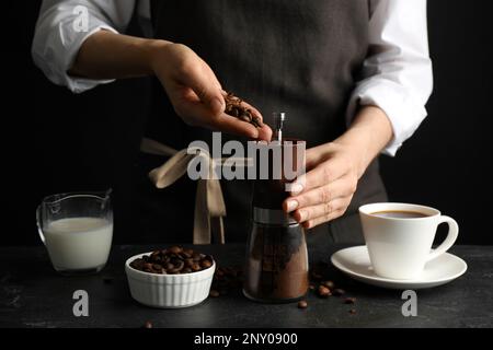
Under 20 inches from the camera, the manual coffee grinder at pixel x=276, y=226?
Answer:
no
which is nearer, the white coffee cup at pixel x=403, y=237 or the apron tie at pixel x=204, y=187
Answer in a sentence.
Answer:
Comparing the white coffee cup at pixel x=403, y=237 with the apron tie at pixel x=204, y=187, the nearer to the camera is the white coffee cup.
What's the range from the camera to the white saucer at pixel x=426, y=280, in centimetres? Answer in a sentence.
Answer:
The camera is separated from the white saucer at pixel x=426, y=280 by 113.0 centimetres.
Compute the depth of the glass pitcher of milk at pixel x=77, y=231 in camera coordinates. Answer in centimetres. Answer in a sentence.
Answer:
The glass pitcher of milk at pixel x=77, y=231 sits 120.7 centimetres from the camera.
